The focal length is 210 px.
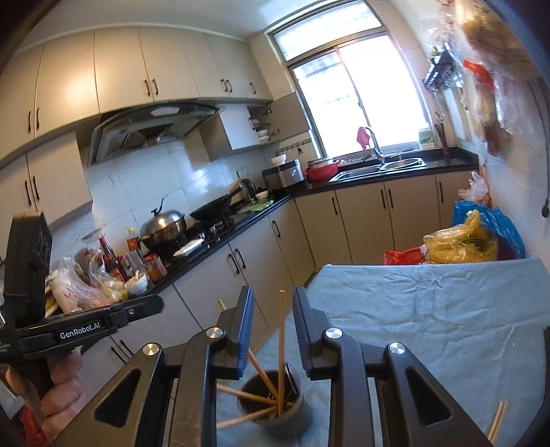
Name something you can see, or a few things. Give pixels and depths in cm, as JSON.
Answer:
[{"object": "dark cup", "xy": [275, 413], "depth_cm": 19.6}]

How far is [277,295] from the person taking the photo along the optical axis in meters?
1.457

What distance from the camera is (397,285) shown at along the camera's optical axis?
1.396ft

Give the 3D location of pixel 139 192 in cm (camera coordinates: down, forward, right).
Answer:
(-30.8, 122.6, -90.3)

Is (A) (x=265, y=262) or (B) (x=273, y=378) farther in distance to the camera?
(A) (x=265, y=262)

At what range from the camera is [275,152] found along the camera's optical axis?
2.168 m

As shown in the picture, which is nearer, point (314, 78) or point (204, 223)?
point (204, 223)

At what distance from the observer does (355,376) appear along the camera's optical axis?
0.179ft

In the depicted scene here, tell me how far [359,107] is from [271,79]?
940 millimetres

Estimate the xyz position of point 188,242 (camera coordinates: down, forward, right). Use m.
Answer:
(0.030, 1.180, -0.487)

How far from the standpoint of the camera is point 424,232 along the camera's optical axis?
1176 mm

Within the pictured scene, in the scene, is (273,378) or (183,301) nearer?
(273,378)

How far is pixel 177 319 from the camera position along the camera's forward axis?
0.866 metres

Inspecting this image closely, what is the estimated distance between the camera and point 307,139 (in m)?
1.915

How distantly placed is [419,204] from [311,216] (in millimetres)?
842

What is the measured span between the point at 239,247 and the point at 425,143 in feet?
5.642

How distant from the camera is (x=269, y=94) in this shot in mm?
1805

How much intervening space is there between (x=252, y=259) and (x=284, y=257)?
328mm
